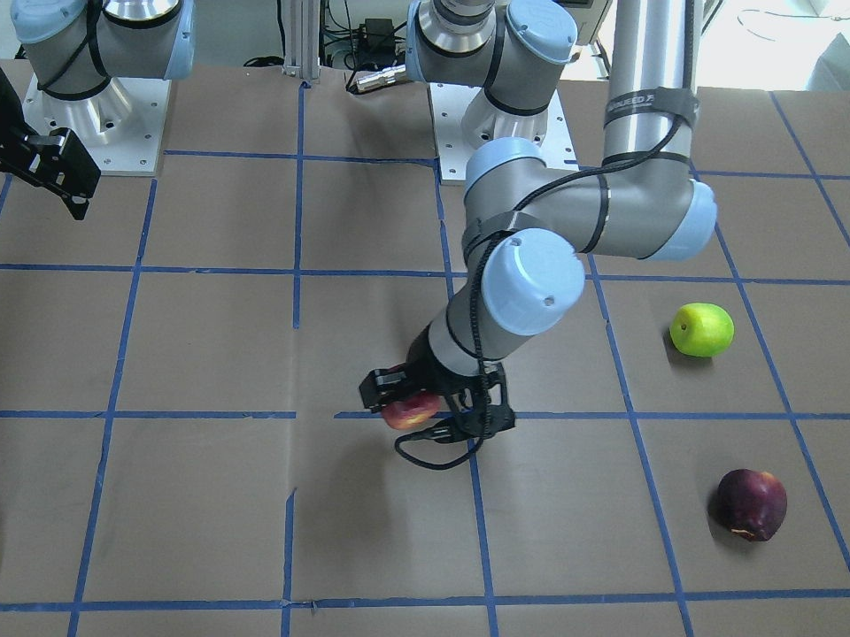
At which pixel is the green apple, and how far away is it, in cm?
(700, 329), 86.9 cm
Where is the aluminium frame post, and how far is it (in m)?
(302, 18), 1.088 m
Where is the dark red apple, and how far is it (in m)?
(752, 503), 0.758 m
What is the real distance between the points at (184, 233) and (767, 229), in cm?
98.7
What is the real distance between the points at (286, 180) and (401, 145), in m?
0.221
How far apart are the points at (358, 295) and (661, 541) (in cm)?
53.0
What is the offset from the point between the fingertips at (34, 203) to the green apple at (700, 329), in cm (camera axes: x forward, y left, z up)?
29.0, -79.2, -12.2
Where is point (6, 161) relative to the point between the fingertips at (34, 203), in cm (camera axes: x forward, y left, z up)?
-8.8, -2.1, 1.6
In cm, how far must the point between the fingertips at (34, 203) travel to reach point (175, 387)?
35.7
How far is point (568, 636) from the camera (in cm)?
73.4
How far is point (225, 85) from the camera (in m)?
1.168
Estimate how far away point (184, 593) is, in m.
0.738
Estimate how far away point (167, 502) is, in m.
0.790
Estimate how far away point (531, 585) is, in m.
0.759
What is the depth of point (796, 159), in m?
1.150
